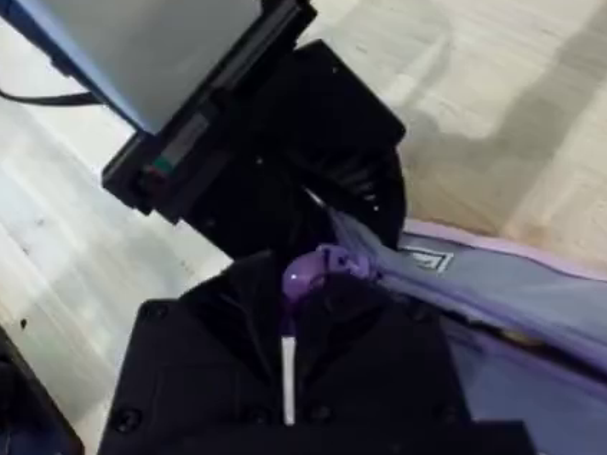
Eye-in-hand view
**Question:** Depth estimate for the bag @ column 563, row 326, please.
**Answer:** Depth: 24 cm.

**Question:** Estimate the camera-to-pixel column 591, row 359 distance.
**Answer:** Somewhere near 23 cm.

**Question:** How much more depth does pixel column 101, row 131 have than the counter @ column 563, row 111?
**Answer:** About 14 cm.

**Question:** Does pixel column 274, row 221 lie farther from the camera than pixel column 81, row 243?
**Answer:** No

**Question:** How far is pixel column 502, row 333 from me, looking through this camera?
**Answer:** Roughly 25 cm.

